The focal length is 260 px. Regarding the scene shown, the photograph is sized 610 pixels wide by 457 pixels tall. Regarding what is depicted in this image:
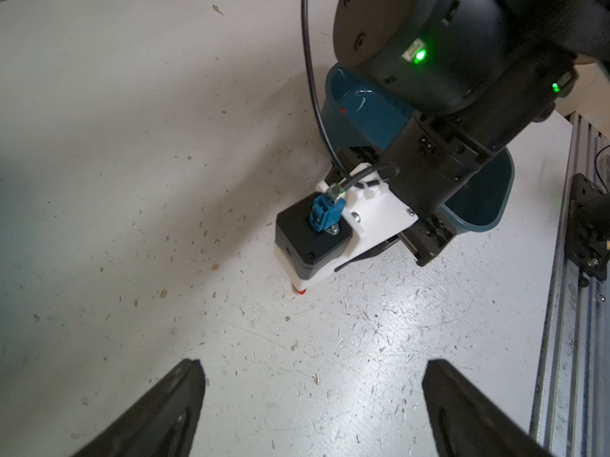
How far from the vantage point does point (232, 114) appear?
0.990 feet

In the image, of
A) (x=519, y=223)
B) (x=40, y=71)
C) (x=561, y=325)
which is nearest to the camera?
(x=40, y=71)

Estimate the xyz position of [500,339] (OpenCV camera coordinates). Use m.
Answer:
(0.233, 0.124, 0.296)

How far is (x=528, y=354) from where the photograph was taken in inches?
11.81

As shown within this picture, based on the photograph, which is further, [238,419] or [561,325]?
[561,325]

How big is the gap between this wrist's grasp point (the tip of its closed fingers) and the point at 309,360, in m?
0.150

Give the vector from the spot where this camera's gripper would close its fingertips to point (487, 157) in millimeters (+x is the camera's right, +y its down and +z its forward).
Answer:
(105, -89, 52)

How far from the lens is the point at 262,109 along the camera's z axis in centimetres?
31.6

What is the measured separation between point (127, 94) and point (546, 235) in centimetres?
59.3

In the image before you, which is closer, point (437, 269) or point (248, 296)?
point (248, 296)

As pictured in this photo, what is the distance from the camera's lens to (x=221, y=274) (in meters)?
0.238

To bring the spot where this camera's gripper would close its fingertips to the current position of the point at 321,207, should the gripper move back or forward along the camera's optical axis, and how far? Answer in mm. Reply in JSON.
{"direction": "forward", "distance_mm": 31}

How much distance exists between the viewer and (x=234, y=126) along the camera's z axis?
0.971ft

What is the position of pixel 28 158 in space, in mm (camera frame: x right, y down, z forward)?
(-238, -56, 229)

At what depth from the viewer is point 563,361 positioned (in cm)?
30.7

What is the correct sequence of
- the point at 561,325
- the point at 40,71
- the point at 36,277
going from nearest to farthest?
the point at 36,277, the point at 40,71, the point at 561,325

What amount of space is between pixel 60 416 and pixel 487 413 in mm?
252

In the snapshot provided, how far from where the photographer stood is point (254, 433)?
0.670ft

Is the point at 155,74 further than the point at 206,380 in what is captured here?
Yes

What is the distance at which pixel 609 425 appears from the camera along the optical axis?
28.9 cm

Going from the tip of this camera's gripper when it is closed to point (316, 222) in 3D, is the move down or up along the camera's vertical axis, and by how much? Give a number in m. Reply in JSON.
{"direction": "up", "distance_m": 0.052}

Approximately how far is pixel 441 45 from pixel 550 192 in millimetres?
495

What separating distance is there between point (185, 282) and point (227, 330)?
5.4 cm

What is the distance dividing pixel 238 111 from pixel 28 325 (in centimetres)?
25.5

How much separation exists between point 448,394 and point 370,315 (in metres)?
0.191

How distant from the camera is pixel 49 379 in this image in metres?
0.185

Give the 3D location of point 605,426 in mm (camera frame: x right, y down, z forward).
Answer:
(354, 219, 288)
